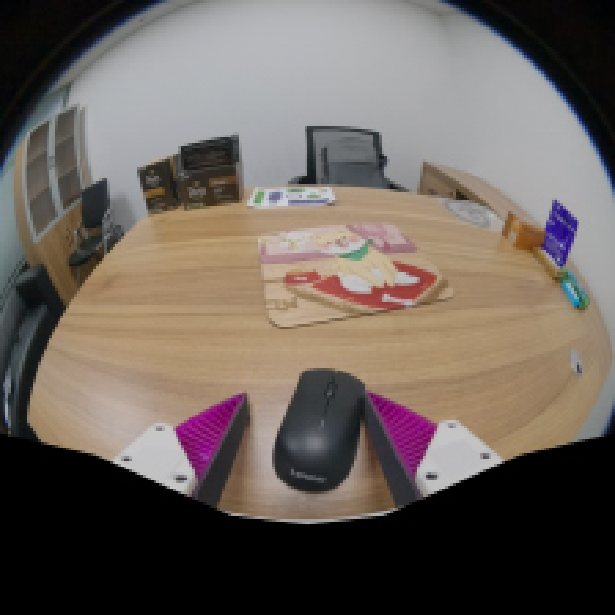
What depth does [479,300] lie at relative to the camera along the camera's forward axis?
0.29 m

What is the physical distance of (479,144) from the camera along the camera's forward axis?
103.7 centimetres

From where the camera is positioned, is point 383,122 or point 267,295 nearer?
point 267,295

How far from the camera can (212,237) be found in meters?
0.40

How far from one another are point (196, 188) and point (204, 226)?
135 millimetres

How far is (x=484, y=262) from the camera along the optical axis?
1.194 feet

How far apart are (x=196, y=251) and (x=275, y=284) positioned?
0.572ft

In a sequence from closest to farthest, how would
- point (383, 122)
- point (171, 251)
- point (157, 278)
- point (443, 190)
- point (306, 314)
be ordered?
point (306, 314) → point (157, 278) → point (171, 251) → point (443, 190) → point (383, 122)

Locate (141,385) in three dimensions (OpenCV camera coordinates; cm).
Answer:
(-17.6, 8.4, 19.8)

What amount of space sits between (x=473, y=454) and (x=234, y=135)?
0.63m

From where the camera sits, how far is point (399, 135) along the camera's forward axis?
50.44 inches

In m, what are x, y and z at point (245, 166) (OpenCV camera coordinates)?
(-0.449, -1.014, 1.484)

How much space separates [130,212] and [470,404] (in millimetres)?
2486

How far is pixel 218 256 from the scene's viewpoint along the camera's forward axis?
35.5cm

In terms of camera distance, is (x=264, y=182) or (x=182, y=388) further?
(x=264, y=182)

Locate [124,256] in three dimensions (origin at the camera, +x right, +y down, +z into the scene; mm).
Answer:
(-372, -101, 374)

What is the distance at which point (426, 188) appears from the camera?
1.18m

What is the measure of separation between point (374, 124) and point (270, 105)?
723 millimetres

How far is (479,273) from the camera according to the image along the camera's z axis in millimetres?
339

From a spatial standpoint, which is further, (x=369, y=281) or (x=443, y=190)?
(x=443, y=190)

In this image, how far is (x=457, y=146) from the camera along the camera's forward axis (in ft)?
4.06

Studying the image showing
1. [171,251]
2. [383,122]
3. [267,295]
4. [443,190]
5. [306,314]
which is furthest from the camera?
[383,122]

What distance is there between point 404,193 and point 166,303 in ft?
2.13
